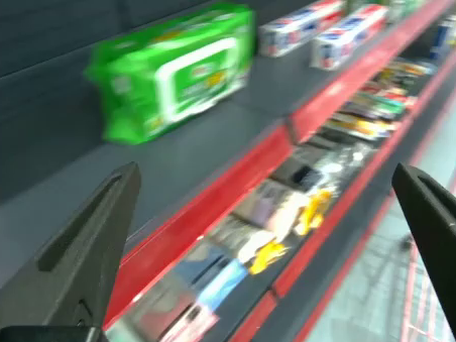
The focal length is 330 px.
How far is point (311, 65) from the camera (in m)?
0.511
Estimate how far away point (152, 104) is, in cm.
35.6
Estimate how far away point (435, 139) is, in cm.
177.4
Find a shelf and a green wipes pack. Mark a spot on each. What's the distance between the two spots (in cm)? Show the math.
Shelf: at (174, 161), depth: about 35.7 cm
Green wipes pack: at (174, 71), depth: about 35.0 cm
Offset in the image plane: about 9.5 cm
Depth offset = 35.7 - 35.0 = 0.7 cm
Distance = sqrt(offset in the image plane^2 + depth offset^2) = sqrt(9.5^2 + 0.7^2) = 9.5 cm
